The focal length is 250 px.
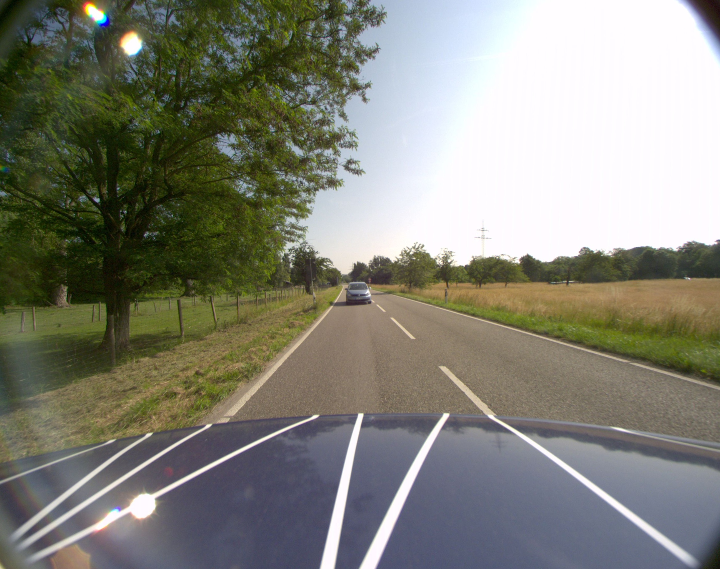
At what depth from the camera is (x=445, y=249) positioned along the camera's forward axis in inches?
1854

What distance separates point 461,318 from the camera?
404 inches

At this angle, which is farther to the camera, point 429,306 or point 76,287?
point 429,306

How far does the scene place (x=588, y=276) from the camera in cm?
7711

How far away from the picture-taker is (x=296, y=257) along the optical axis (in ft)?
112

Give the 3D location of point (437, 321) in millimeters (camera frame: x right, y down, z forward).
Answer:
(2920, 1326, 9707)

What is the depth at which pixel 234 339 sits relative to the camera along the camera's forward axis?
29.6 ft

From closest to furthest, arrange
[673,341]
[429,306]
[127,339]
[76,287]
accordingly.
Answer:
[673,341] → [76,287] → [127,339] → [429,306]

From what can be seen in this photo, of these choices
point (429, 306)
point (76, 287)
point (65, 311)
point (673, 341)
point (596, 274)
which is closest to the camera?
point (673, 341)

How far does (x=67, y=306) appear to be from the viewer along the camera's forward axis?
122 ft

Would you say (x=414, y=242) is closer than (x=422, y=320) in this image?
No

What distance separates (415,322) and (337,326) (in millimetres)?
2996

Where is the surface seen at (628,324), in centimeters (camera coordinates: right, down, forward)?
(675, 94, 640)

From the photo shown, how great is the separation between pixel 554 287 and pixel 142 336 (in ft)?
160

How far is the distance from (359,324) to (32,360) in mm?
12205

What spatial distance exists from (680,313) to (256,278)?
12658 millimetres

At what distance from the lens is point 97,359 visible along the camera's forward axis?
8473mm

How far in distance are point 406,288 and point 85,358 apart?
88.8ft

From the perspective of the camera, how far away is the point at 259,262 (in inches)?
367

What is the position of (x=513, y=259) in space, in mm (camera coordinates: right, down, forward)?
(32984, -6142, 54836)

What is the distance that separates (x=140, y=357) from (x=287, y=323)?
495 centimetres

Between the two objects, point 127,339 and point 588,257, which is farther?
point 588,257

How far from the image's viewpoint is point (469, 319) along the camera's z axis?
32.3 ft
